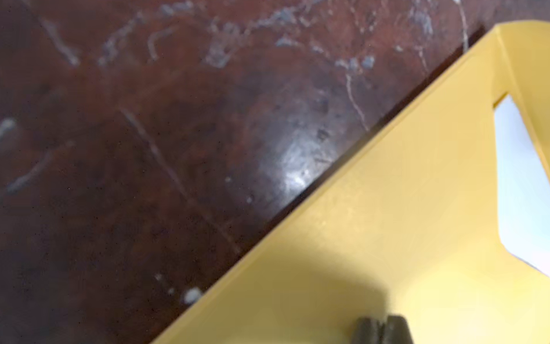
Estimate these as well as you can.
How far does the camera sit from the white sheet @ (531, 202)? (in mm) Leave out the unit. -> 100
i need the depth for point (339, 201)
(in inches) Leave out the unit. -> 3.3
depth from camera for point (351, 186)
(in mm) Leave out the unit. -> 84
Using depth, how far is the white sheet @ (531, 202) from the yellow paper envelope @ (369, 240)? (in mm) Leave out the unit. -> 52
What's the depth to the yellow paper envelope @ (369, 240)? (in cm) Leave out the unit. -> 9.0
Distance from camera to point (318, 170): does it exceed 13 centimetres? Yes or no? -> No
